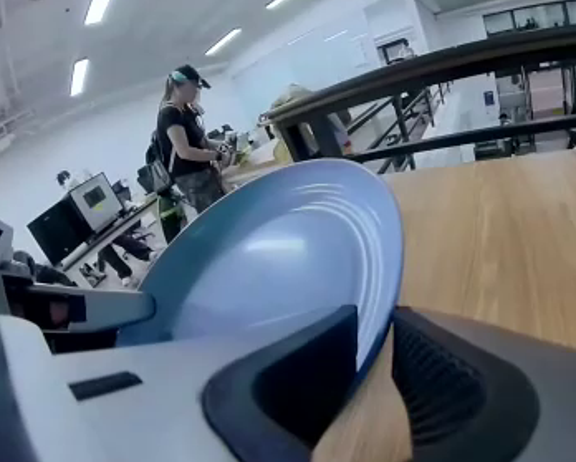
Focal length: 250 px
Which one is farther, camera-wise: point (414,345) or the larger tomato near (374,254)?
no larger tomato in this image
is point (212,101) further away than 90 inches from cam
Return a boolean.
true
How far back from the lens is point (573,106) in inches? A rough figure will do.
107 inches
Locate the held plate and estimate the distance from the camera (inches).
(278,257), 8 inches
